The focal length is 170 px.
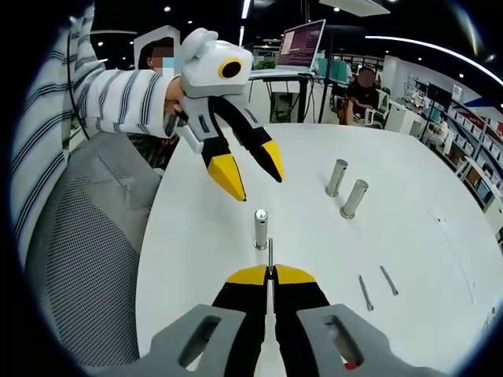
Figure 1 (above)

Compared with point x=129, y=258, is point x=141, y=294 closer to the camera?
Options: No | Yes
Yes
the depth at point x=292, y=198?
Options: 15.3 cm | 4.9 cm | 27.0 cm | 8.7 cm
27.0 cm
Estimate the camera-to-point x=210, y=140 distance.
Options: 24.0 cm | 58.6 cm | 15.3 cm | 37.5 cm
15.3 cm
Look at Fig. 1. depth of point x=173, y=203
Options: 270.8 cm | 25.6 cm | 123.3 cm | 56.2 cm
25.6 cm
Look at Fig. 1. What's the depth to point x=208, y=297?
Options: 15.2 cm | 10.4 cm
15.2 cm
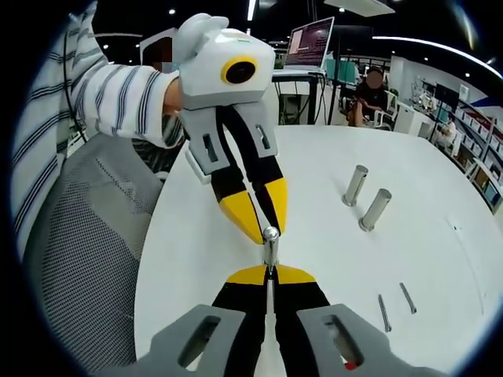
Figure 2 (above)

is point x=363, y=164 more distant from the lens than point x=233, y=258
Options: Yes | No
Yes
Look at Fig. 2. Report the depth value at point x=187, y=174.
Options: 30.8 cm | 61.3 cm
30.8 cm
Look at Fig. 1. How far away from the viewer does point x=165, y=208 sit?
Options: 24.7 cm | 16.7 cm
24.7 cm
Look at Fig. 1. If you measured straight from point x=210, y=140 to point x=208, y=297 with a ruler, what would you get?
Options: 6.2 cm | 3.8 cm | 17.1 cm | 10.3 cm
17.1 cm
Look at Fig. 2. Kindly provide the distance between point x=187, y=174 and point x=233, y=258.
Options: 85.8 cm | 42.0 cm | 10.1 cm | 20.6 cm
20.6 cm
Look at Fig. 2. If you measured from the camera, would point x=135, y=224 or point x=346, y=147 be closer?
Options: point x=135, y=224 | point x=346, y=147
point x=135, y=224
